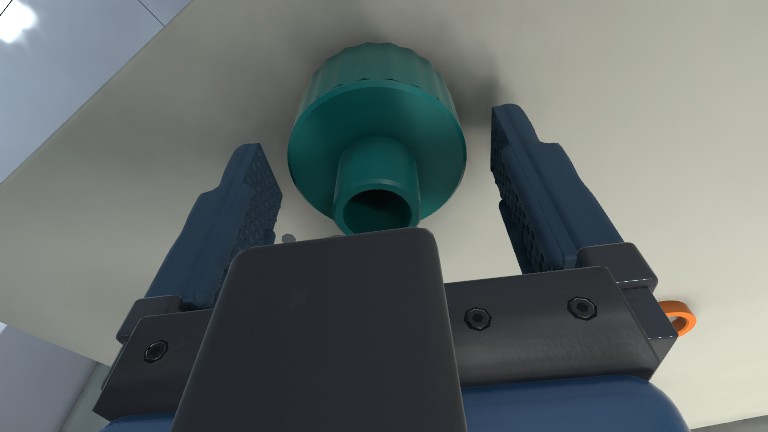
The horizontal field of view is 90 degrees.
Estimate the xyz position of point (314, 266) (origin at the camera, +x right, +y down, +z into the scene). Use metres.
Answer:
(-0.010, 0.007, 0.054)

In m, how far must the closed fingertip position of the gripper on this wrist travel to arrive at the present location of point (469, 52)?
0.06

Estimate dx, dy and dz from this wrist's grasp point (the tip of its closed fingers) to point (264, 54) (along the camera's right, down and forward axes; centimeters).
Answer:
(-4.6, -4.1, 0.1)

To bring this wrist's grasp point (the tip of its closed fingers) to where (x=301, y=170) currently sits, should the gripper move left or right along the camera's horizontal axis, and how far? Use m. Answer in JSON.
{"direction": "left", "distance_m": 0.030}

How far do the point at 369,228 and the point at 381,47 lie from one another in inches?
2.81

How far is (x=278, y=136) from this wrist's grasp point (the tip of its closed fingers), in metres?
0.06

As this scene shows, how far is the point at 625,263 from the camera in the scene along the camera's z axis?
8.1 centimetres

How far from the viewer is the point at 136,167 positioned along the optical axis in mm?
194

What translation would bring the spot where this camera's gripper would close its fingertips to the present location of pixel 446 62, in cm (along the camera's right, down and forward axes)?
(2.8, -3.9, 0.4)

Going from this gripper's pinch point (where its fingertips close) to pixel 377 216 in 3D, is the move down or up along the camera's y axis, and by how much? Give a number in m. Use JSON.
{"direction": "down", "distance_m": 0.025}

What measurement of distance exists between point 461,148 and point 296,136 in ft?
0.20

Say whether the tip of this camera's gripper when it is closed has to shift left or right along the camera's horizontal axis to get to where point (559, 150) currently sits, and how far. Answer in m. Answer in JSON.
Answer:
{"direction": "right", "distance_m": 0.055}

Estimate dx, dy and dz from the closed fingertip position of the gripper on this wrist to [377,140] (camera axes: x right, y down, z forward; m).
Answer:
(0.000, -0.002, -0.020)

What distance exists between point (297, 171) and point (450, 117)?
6.1 centimetres

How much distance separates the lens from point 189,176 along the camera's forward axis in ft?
0.65

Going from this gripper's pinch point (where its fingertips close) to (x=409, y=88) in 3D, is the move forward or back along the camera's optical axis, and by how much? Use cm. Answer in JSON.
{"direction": "back", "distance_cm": 2.8}

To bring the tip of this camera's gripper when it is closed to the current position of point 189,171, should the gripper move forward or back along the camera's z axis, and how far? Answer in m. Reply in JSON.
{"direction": "forward", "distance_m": 0.040}

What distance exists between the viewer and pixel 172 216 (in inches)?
8.54

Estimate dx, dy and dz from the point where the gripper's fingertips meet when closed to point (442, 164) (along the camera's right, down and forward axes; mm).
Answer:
(25, 5, -8)

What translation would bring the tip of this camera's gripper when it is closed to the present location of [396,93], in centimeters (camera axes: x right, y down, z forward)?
(0.6, -1.6, -2.8)
